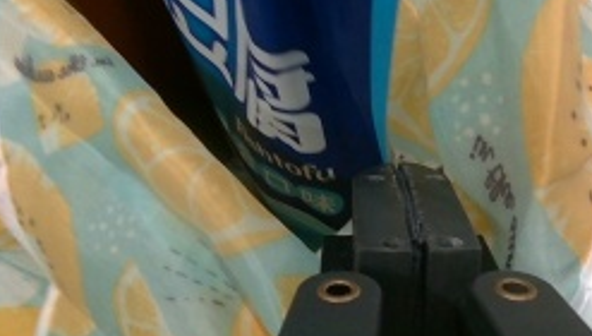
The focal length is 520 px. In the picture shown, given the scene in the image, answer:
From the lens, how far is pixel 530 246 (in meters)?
0.087

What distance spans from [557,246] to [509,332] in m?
0.033

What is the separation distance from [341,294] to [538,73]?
46 mm

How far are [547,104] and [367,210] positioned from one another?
0.034 meters

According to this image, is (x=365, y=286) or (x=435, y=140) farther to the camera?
(x=435, y=140)

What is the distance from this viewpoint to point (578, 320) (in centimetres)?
6.1

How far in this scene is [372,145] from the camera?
0.378 ft

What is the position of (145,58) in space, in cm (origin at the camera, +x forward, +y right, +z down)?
(22.5, -6.1, -4.4)

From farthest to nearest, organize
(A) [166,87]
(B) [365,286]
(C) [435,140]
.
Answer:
(A) [166,87]
(C) [435,140]
(B) [365,286]

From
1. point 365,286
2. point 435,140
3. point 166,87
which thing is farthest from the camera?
point 166,87

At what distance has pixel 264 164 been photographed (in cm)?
15.1

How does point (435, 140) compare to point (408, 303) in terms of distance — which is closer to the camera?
point (408, 303)

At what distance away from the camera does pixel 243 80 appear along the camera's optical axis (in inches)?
5.51

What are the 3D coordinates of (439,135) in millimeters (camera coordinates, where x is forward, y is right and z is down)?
(100, 28, -6)

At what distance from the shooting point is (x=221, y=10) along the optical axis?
0.455ft

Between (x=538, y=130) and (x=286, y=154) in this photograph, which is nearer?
(x=538, y=130)

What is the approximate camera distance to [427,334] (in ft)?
0.255

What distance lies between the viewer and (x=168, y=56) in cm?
23.1

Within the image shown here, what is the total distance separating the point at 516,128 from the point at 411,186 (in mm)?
22

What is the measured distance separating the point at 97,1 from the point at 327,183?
0.122m

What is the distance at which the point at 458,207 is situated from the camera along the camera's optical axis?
0.087 m

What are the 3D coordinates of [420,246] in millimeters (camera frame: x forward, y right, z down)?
(80, 20, 12)
